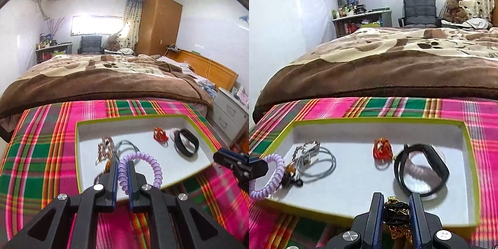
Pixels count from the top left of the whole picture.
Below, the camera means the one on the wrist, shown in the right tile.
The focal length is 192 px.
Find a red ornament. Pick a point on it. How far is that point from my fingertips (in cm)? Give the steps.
Where the fingertips would meet: pixel (396, 204), depth ≈ 12.9 cm
Red ornament: pixel (383, 149), depth ≈ 24.7 cm
Forward = object depth - fingertip depth = 24.7 - 12.9 = 11.8 cm
Right of the fingertips ≈ -1.6 cm
Down from the fingertips ≈ -3.8 cm
Total distance = √(forward² + right² + down²) = √(11.8² + (-1.6)² + (-3.8)²) = 12.5 cm
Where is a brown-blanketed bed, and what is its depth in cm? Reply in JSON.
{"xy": [427, 67], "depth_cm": 66.8}
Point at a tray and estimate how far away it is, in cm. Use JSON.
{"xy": [472, 166], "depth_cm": 19.5}
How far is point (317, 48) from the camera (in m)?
0.974
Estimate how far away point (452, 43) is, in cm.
89.0
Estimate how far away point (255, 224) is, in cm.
18.6
